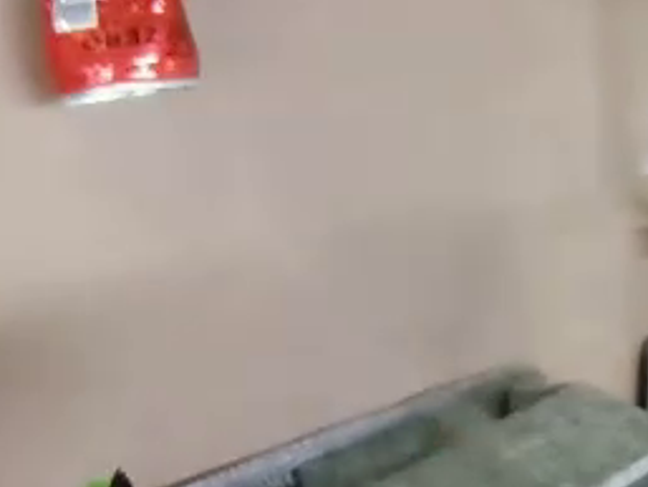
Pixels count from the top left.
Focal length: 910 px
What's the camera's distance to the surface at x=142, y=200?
It's 334mm away.

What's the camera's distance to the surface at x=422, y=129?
It's 402mm away.

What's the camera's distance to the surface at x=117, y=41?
It's 274mm away.

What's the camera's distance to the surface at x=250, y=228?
It's 360mm away.

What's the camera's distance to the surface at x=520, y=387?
It's 431mm away.

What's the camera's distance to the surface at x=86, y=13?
It's 270mm away.

